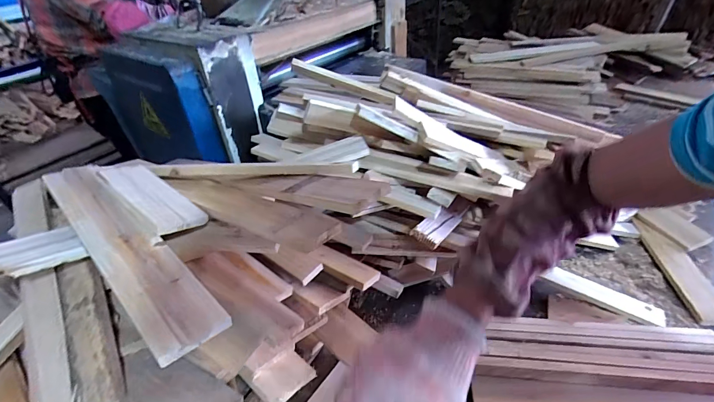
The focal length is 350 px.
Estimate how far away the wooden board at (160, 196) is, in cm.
50.1
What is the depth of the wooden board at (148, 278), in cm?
43.0
